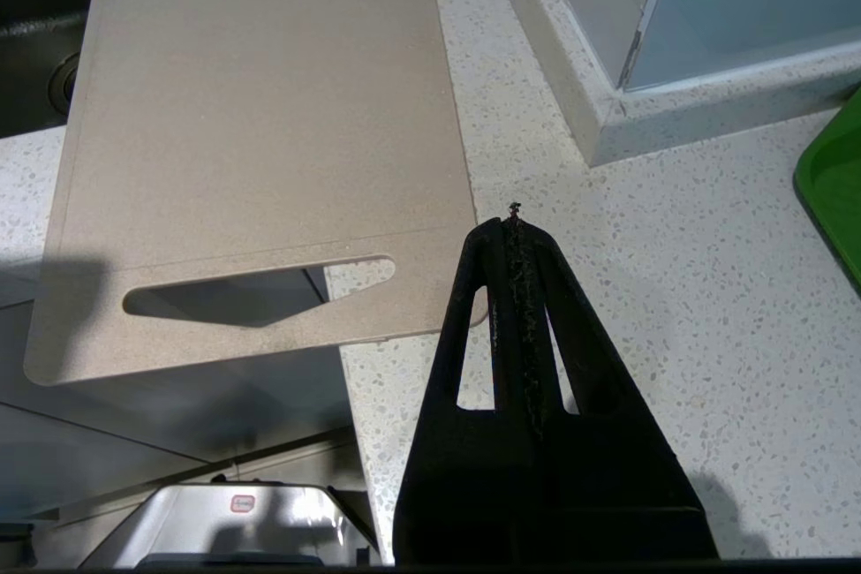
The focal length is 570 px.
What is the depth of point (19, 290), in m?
0.327
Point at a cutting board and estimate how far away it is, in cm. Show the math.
Position in the image: (258, 124)
Edges: (61, 161), (465, 161)
Span in the image = 465 − 61 = 404 px
Real span ≈ 25.3 cm
Depth = focal length × real span ÷ span in the image = 570 × 25.3 ÷ 404 = 35.7 cm
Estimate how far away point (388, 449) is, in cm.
28.3
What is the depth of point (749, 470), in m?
0.270
